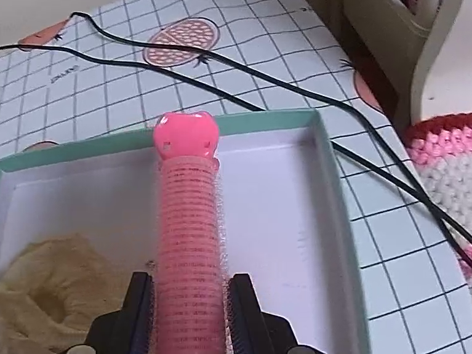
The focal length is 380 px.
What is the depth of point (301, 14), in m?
0.308
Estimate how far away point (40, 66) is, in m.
0.362
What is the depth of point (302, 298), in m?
0.189
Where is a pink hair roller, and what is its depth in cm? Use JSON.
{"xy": [191, 337], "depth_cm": 10.8}
